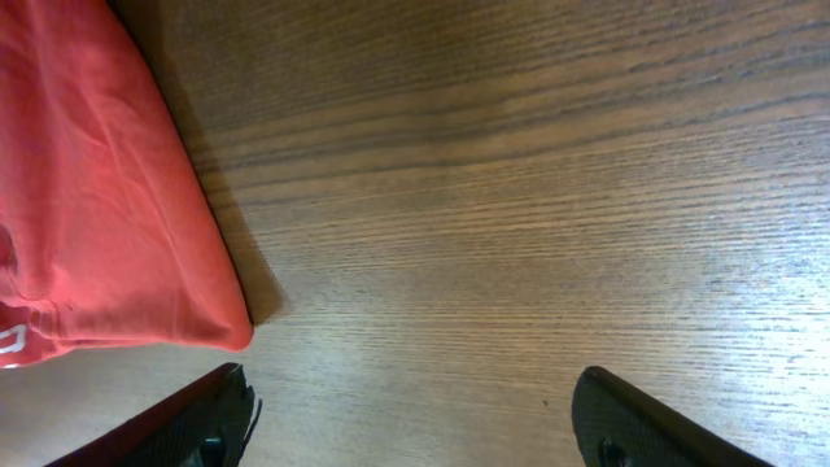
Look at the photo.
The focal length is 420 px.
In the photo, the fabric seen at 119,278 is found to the left of the gripper.
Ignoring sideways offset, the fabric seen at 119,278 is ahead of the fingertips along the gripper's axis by 5.5 inches.
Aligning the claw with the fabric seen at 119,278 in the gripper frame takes 6.8 inches left and 2.2 inches down.
